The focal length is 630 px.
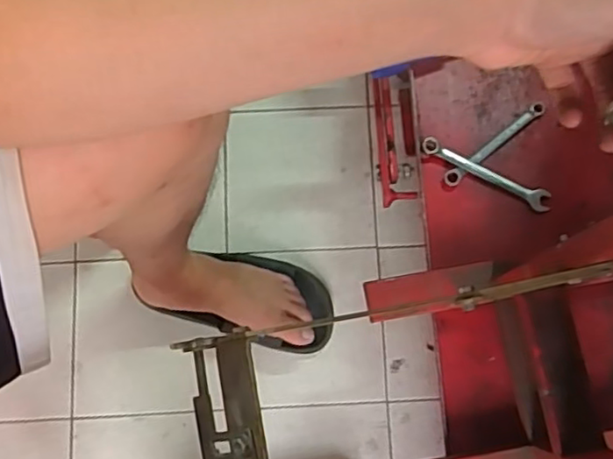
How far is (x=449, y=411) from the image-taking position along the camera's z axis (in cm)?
62.5

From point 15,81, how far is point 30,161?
62 millimetres

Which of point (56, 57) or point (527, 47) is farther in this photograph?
point (527, 47)

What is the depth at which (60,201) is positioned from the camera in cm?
33.9

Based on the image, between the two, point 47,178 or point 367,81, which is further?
point 367,81

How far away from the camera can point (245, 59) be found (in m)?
0.283

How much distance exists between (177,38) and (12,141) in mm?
93

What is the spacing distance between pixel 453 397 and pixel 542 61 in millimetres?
382

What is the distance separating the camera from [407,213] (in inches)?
33.03

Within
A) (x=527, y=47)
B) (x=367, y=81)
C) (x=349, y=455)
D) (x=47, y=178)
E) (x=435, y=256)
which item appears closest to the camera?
(x=527, y=47)

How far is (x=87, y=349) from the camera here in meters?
0.819

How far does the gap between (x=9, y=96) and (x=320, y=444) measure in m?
0.632

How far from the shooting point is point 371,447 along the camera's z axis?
78.2 cm

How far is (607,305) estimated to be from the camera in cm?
62.4

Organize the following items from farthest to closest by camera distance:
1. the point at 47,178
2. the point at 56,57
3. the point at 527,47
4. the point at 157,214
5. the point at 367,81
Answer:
the point at 367,81, the point at 157,214, the point at 47,178, the point at 527,47, the point at 56,57

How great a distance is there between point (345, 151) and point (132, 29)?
1.977 feet

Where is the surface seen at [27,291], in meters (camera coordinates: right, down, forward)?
(-0.163, 0.036, 0.377)

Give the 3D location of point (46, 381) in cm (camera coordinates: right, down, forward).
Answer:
(-32.9, 19.3, 81.3)

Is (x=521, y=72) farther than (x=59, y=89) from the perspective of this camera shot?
Yes

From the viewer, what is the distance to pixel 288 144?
33.99 inches

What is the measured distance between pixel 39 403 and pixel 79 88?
2.131 feet

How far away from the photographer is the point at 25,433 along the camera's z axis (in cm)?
79.9

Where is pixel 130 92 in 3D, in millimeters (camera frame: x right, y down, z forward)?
(-77, -60, 278)
